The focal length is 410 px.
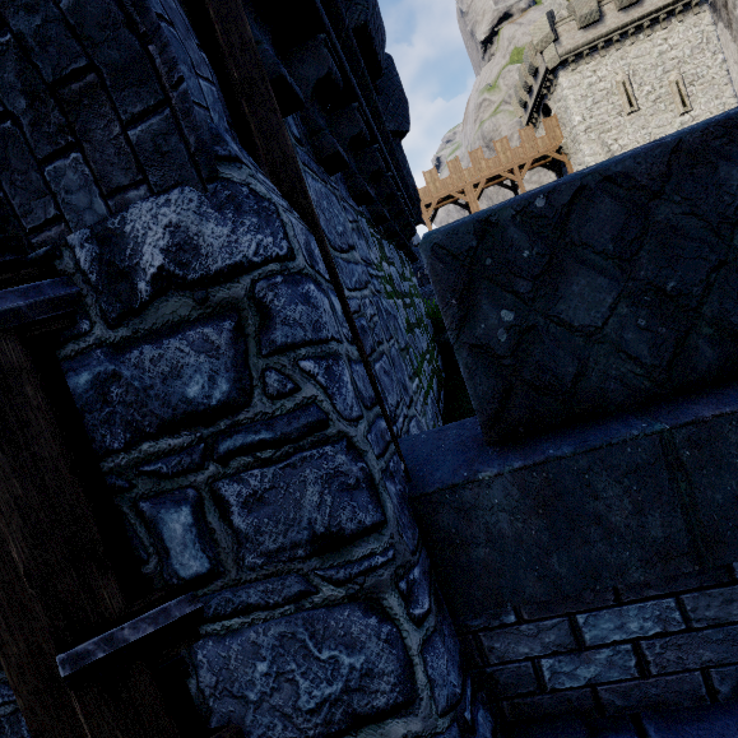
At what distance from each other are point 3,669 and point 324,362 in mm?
1882

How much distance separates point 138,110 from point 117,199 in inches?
11.0

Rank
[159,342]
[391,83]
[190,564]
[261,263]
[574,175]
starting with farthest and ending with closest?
1. [391,83]
2. [574,175]
3. [190,564]
4. [159,342]
5. [261,263]

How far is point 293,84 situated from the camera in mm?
2242

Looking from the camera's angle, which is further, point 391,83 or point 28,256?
point 391,83

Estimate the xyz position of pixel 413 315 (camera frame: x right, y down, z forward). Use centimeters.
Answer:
(67, -80, 604)

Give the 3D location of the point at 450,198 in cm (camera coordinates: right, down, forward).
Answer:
(714, -1491, 3501)

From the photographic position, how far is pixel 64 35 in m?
1.21

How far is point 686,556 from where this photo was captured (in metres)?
1.42

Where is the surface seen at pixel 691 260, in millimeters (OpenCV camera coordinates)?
(1256, -423, 1531)

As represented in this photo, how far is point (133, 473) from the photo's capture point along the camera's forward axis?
4.88 feet

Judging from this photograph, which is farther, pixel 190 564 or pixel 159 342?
pixel 190 564

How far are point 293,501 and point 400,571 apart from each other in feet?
1.42

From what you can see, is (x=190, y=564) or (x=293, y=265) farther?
(x=190, y=564)

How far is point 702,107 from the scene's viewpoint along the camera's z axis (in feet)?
87.1

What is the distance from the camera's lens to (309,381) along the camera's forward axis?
1.32 metres

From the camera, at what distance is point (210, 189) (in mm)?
1297

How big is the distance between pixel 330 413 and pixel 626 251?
132 centimetres

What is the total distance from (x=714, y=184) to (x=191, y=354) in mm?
2006

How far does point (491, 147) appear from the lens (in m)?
60.8

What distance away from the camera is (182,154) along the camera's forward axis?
1.28 m

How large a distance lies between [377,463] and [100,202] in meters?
1.26

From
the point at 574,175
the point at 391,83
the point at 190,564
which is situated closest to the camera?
the point at 190,564
